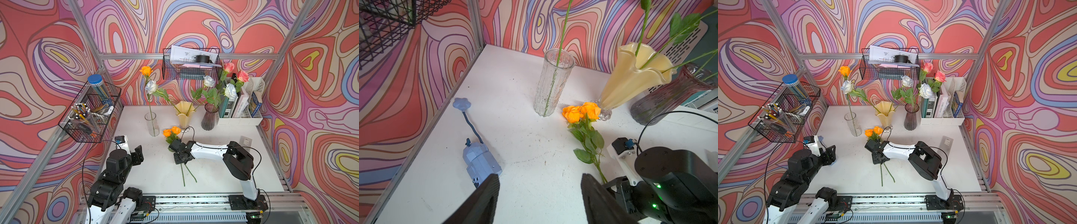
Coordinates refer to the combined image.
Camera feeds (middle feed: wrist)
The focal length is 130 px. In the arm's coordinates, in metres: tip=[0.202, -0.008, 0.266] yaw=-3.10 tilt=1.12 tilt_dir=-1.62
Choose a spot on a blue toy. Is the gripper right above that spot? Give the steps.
Blue toy: at (479, 161)
Spot straight below the gripper: (519, 200)
Error right in the image ≈ -0.097 m
Error up in the image ≈ 0.065 m
Image right, in the arm's axes = (cos(yaw), sin(yaw)) = (cos(-3.10), sin(-3.10)) = (-0.999, -0.042)
Image up, in the arm's axes = (-sin(yaw), cos(yaw)) = (0.042, -0.999)
Move = error right * image right + error up * image up = -0.097 * (-0.999, -0.042) + 0.065 * (0.042, -0.999) = (0.100, -0.061) m
Target = tip + move = (0.202, -0.008) + (0.100, -0.061) = (0.302, -0.069) m
Length of the move = sqrt(0.100^2 + (-0.061)^2) = 0.117 m
Lined up (within 0.02 m)? 0.117 >= 0.02, so no
